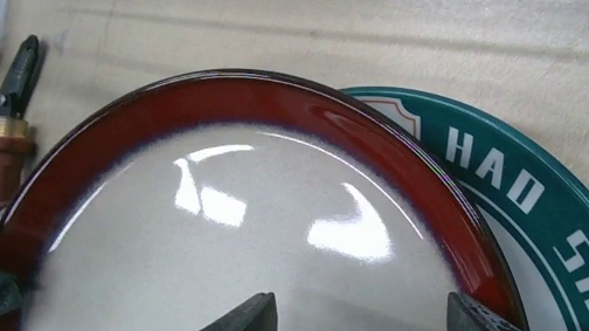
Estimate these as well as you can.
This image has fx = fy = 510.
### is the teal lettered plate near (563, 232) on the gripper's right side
Yes.

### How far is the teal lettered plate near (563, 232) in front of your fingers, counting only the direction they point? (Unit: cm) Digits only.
0.6

